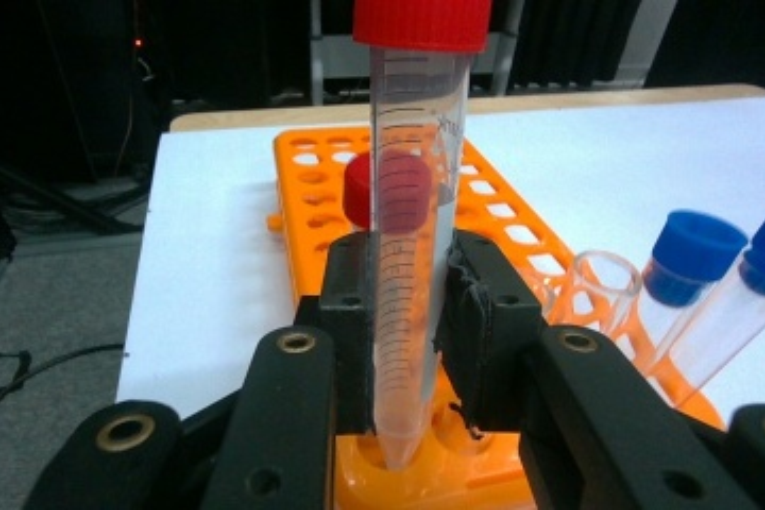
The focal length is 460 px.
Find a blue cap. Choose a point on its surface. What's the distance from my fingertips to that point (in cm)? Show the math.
Where the fingertips would meet: at (405, 286), depth ≈ 11.4 cm
Blue cap: at (698, 245), depth ≈ 10.1 cm
Ahead = object depth − fingertip depth = 10.1 − 11.4 = -1.3 cm
Right of the fingertips ≈ 6.4 cm
Down from the fingertips ≈ -1.0 cm
Total distance = √(ahead² + right² + down²) = √((-1.3)² + 6.4² + (-1.0)²) = 6.6 cm
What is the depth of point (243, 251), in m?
0.277
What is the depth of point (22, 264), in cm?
119.1
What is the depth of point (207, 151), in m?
0.376
